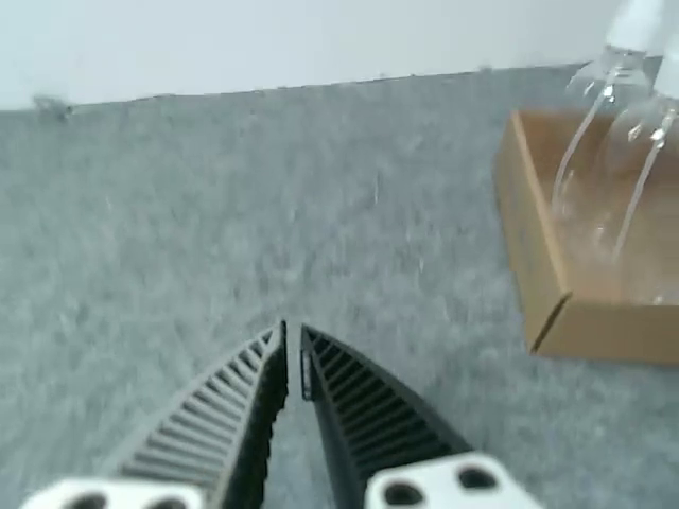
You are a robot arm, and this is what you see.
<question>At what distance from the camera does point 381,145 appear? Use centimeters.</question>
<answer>From the lens, point 381,145 is about 37.5 centimeters away.</answer>
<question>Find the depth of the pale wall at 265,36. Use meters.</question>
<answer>Relative to the camera, the pale wall at 265,36 sits at a depth of 0.420 meters.</answer>
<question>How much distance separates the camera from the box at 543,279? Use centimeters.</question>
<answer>From where the picture was taken, the box at 543,279 is about 23.9 centimeters away.</answer>
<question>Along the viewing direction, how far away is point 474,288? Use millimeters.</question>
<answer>The camera sees point 474,288 at a depth of 283 millimeters.</answer>
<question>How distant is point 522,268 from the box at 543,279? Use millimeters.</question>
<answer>The estimated distance from point 522,268 to the box at 543,279 is 32 millimeters.</answer>
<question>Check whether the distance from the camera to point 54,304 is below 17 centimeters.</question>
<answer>No.</answer>
